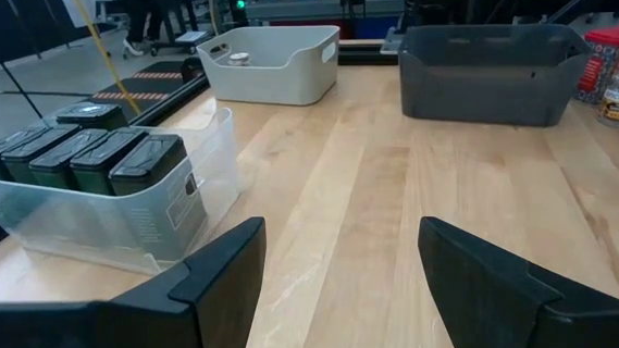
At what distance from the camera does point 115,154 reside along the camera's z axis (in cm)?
25.4

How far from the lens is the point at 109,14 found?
14.246ft

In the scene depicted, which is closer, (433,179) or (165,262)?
(165,262)

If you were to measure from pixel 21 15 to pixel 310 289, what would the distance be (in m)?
5.498

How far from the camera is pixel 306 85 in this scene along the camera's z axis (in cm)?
49.0

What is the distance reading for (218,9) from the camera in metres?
4.312

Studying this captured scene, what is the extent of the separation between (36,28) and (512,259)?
5694 millimetres

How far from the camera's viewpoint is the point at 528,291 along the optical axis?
6.1cm

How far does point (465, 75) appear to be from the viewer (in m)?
0.387

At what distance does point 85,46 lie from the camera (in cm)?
516.1

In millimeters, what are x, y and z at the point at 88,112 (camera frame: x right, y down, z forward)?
(-206, -57, 326)

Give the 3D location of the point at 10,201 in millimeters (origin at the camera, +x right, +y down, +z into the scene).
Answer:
(-222, 21, 258)

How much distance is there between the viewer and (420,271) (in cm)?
24.8

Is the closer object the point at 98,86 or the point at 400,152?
the point at 400,152

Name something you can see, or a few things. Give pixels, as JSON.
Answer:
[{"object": "clear bin", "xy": [121, 233]}]

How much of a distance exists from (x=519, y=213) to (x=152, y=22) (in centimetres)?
481.2

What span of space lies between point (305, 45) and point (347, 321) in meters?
0.472

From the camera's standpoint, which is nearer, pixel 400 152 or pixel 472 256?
pixel 472 256
